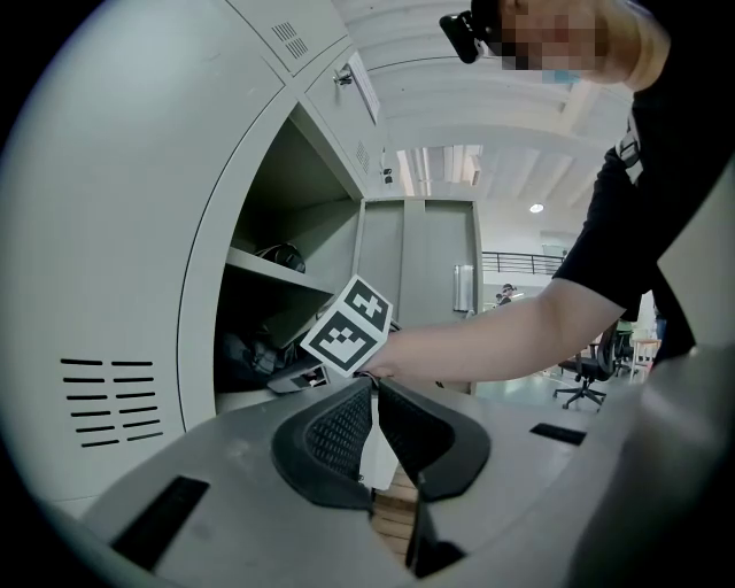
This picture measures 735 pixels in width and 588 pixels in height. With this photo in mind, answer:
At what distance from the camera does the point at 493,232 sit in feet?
18.066

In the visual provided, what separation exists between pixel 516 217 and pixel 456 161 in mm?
3300

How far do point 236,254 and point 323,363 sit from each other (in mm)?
160

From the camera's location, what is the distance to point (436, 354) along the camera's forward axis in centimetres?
19.8

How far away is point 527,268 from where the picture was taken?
522.4 cm

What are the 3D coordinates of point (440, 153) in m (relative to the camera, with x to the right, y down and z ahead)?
(1.847, -3.679, 3.620)

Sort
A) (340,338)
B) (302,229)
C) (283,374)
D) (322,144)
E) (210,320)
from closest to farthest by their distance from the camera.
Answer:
(210,320) → (340,338) → (283,374) → (322,144) → (302,229)

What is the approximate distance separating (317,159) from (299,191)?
0.452 ft

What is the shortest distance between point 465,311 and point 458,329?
0.116 meters

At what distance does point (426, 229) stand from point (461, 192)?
626.8 cm

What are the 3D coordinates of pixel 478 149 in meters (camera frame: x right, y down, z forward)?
(2.775, -3.686, 3.236)

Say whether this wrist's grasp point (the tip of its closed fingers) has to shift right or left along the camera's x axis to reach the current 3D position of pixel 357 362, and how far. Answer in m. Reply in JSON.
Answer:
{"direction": "left", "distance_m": 0.021}

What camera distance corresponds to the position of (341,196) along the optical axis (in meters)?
0.395

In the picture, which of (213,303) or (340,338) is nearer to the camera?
(213,303)

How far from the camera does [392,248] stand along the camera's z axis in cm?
34.8

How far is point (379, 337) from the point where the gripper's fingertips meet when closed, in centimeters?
6.0

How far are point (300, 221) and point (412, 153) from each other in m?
4.733

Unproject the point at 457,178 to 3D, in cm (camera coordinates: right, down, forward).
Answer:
(269.9, -354.3, 442.3)

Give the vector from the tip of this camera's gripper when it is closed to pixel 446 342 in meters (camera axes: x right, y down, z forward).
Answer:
(0.086, 0.007, 0.089)

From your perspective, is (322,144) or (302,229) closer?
(322,144)

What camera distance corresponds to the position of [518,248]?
522.8 centimetres

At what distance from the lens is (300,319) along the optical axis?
1.336 ft

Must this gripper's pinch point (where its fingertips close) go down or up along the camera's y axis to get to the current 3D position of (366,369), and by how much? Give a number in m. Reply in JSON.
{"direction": "down", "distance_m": 0.045}

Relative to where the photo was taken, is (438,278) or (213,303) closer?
(213,303)

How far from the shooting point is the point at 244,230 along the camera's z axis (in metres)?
0.472

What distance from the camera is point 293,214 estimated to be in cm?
47.8

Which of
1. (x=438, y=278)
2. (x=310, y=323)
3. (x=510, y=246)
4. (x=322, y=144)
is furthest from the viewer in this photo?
(x=510, y=246)
